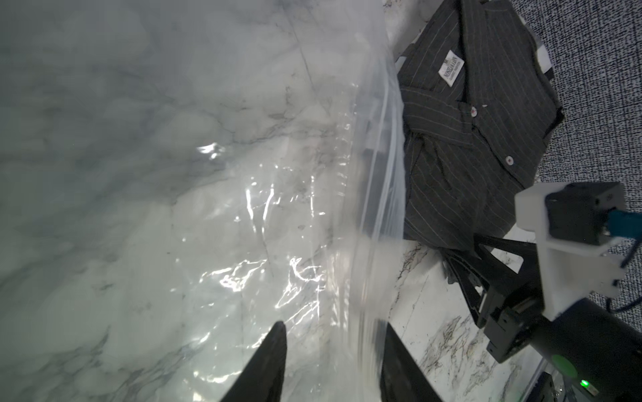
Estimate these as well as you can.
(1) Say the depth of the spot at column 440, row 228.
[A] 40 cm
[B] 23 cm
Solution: [B]
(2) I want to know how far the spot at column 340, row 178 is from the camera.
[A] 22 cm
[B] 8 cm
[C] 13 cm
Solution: [A]
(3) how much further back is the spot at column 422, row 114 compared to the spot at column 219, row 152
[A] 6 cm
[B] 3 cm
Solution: [A]
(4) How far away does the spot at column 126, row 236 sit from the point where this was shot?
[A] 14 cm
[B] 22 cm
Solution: [A]
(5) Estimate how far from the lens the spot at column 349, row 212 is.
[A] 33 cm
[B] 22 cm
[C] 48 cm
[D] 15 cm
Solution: [B]
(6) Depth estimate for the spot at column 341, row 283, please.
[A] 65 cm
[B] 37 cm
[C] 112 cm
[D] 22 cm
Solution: [D]
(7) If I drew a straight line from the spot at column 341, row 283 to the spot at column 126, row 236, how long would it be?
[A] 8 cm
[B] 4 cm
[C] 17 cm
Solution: [C]
